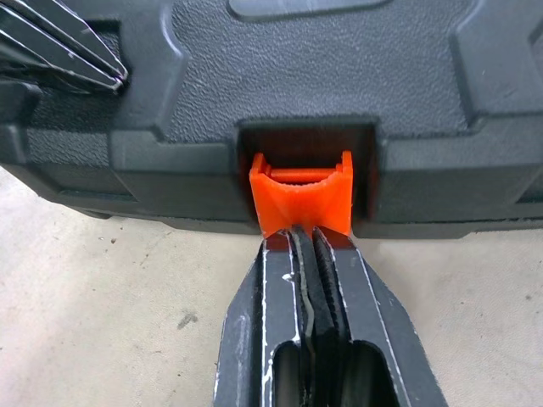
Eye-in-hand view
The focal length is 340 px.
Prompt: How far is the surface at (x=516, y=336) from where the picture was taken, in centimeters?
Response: 10.2cm.

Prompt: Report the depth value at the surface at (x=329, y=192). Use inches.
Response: 3.3in.

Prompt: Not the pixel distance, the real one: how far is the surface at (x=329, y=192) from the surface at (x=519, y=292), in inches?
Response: 3.0in.

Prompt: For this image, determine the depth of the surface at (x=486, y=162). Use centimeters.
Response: 7.1cm.

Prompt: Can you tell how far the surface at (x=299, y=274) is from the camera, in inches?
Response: 2.8in.

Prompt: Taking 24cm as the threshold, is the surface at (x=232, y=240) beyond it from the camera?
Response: No.

